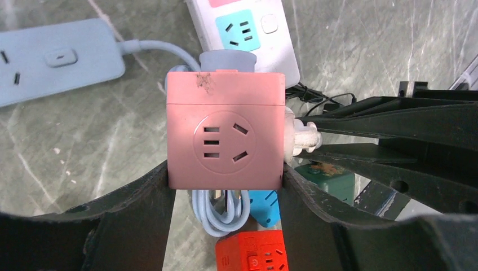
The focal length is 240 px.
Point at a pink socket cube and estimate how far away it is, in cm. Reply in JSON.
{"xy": [226, 104], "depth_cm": 11.7}
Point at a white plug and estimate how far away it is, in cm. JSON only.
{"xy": [302, 136], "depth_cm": 14.0}
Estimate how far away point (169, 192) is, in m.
0.13
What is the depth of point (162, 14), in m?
0.22
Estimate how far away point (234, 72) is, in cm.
11.6
